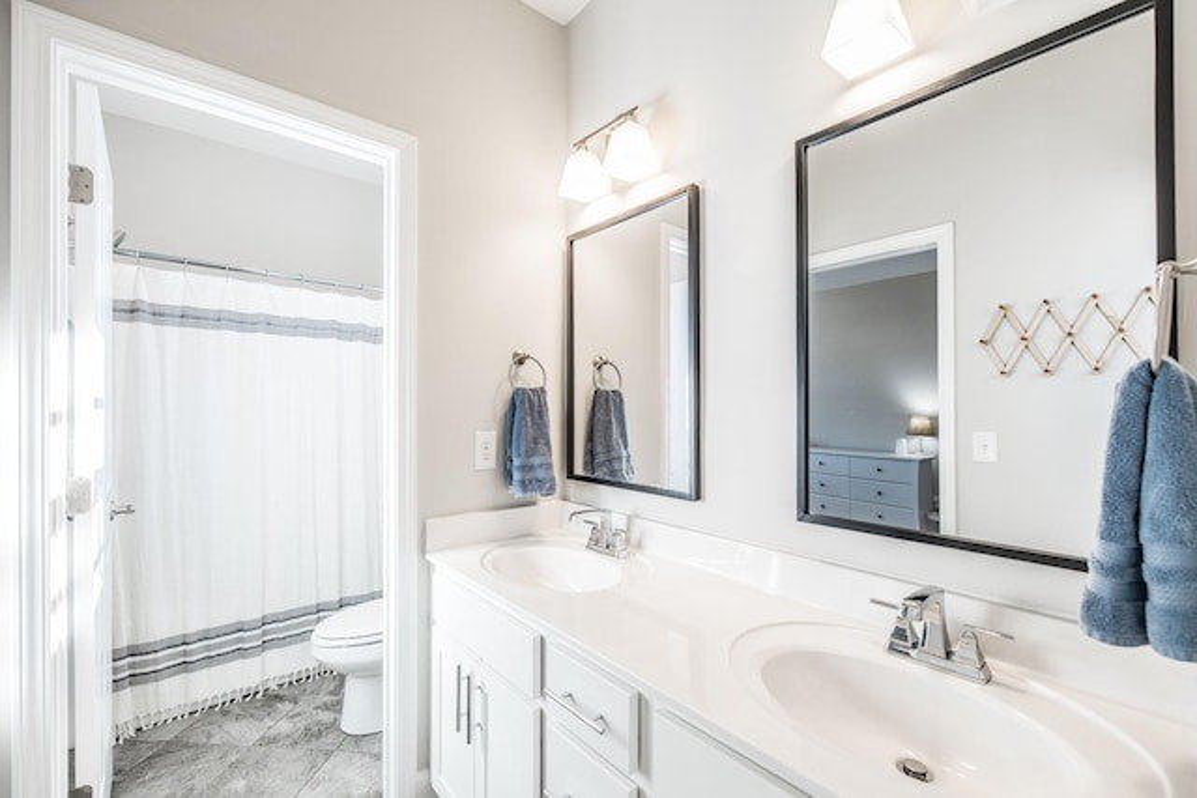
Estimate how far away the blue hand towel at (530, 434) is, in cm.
184.9
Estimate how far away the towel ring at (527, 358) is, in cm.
192.0
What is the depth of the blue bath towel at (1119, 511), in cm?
66.5
